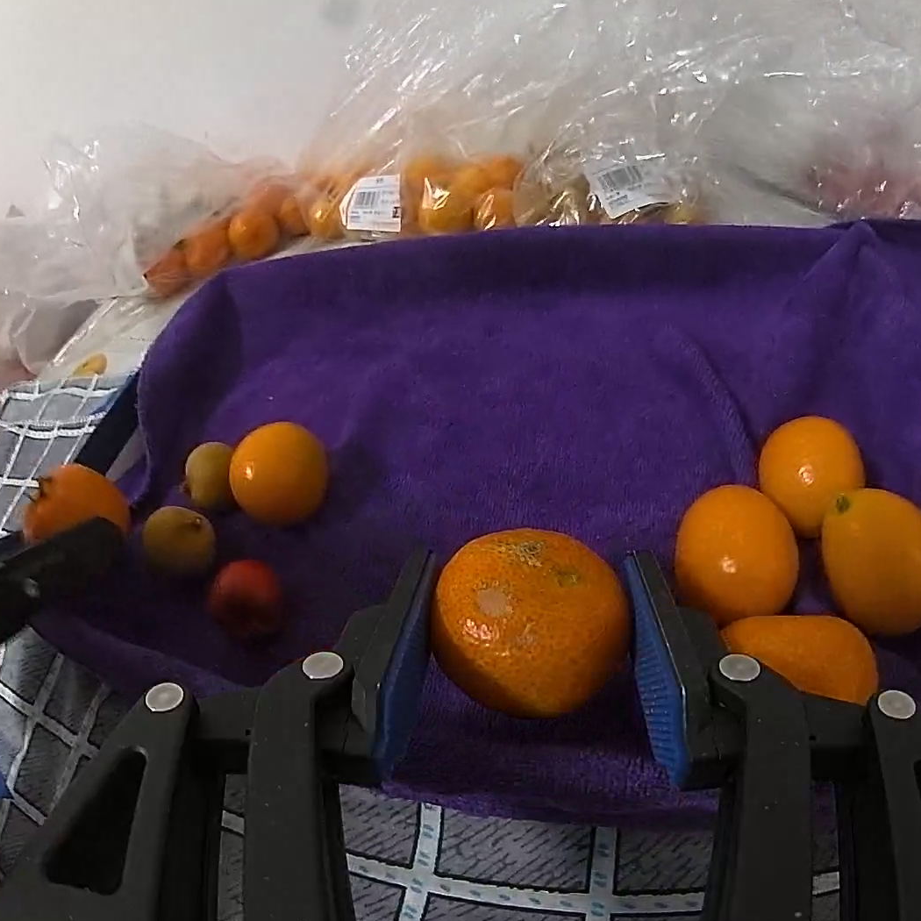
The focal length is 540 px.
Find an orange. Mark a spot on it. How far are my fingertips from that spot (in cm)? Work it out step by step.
Where the fingertips would meet: at (535, 577), depth: about 12.9 cm
Orange: at (528, 607), depth: about 9.4 cm
Ahead = object depth - fingertip depth = 9.4 - 12.9 = -3.5 cm
Right of the fingertips: about -0.2 cm
Down from the fingertips: about -0.4 cm
Straight-line distance = sqrt(ahead^2 + right^2 + down^2) = sqrt((-3.5)^2 + (-0.2)^2 + (-0.4)^2) = 3.5 cm
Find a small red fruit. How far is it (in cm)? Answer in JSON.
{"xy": [246, 596], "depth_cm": 13.3}
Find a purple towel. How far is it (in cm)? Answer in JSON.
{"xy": [572, 381], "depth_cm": 20.2}
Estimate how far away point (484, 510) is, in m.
0.165
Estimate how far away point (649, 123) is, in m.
0.240
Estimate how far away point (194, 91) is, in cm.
35.2
